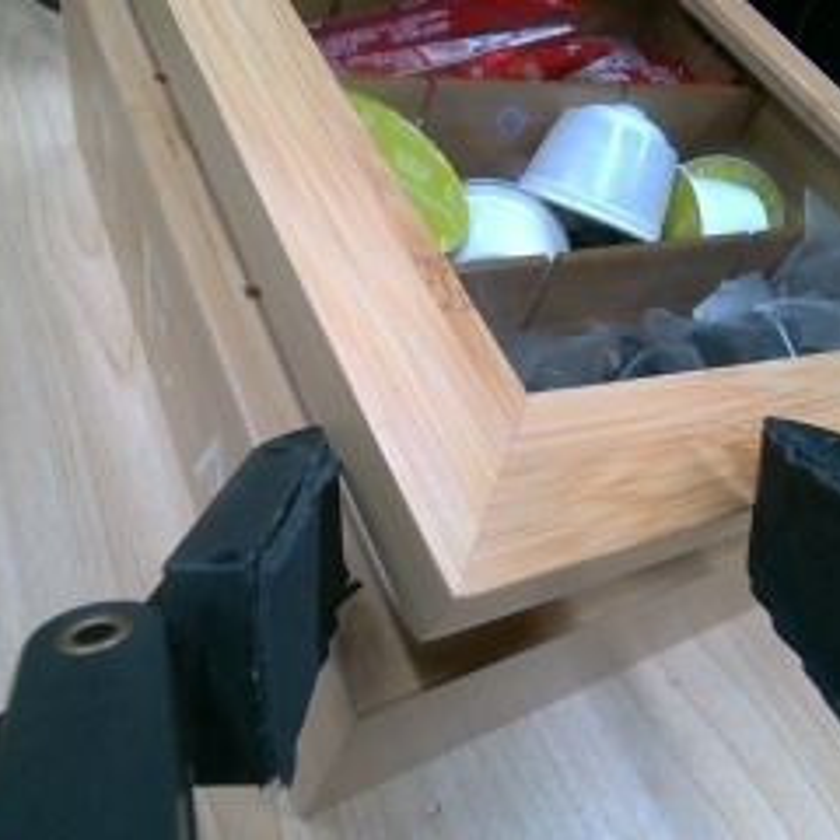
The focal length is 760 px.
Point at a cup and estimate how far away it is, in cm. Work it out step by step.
Location: (603, 166)
Edges: (546, 135), (668, 187)
Size in pixels = sqrt((668 - 546)^2 + (187 - 135)^2) = 133 px
Real size: about 3.9 cm
Distance = focal length * real size / size in pixels = 760 * 3.9 / 133 = 22.3 cm
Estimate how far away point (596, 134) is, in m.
0.217
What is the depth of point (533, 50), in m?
0.242
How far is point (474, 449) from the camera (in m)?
0.091
